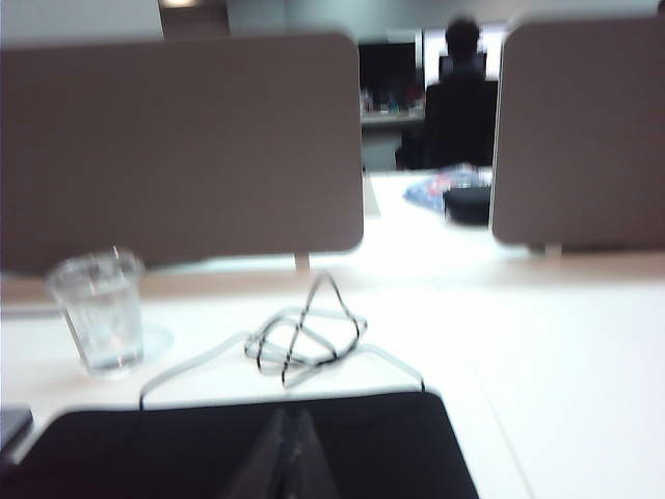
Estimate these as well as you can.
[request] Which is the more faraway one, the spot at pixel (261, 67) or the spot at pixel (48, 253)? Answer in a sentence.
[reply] The spot at pixel (48, 253) is the farther one.
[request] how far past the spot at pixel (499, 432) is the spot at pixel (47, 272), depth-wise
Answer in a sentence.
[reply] It's 0.396 m deeper.
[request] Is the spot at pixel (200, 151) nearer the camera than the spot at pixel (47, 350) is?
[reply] no
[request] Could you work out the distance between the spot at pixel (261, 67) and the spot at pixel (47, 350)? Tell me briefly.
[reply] 0.450 m
